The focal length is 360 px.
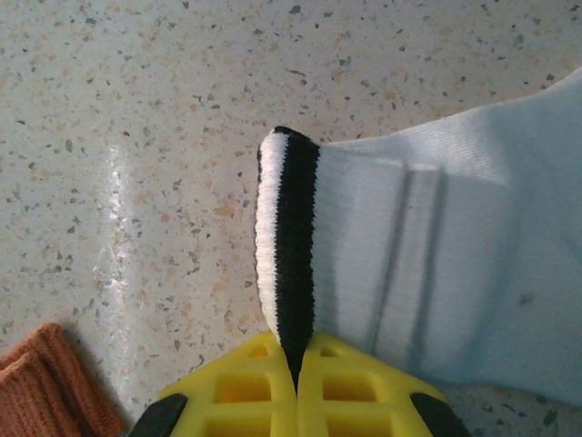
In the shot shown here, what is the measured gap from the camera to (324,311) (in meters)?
0.092

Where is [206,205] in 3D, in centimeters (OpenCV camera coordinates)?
(-2.8, -0.6, 11.7)

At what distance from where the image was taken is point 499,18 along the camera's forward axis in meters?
0.126

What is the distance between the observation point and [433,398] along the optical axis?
0.060 meters

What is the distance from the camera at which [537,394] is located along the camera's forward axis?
0.346 ft

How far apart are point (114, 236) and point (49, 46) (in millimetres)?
75

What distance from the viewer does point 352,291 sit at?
0.309 feet

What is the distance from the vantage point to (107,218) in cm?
11.7

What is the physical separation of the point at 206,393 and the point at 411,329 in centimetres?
5.8

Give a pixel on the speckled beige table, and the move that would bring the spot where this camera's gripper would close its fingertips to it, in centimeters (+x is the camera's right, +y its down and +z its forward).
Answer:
(136, 137), offset (-5.5, -6.4, 2.8)

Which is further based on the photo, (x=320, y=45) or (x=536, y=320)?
(x=320, y=45)

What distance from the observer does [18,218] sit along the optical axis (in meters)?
0.118

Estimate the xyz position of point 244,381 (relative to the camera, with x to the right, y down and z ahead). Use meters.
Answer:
(-0.010, 0.032, 0.071)

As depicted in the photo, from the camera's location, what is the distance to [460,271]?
10.2 centimetres

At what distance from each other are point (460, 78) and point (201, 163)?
3.69 inches

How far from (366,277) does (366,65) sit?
0.248ft

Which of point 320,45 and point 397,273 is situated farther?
point 320,45

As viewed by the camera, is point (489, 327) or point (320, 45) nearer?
point (489, 327)
